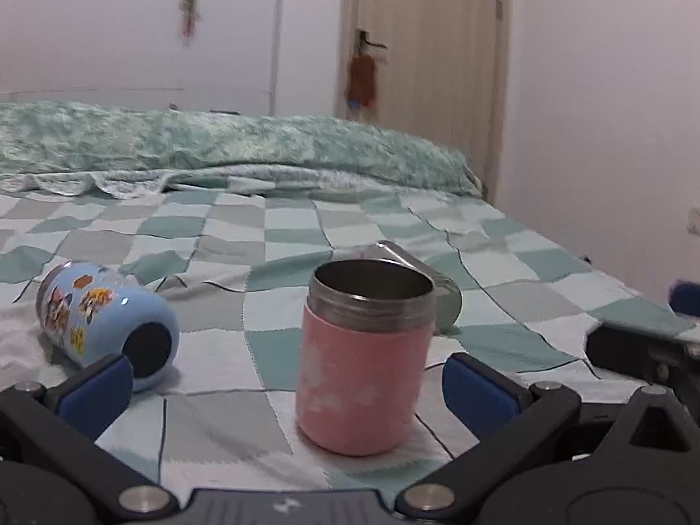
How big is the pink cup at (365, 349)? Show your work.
Actual size ~ 13.1 cm
Endpoints: (356, 455), (374, 259)
Size in pixels = sqrt((374 - 356)**2 + (455 - 259)**2) = 197 px
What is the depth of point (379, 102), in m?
2.31
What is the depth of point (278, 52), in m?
2.19
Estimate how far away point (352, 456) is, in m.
0.29
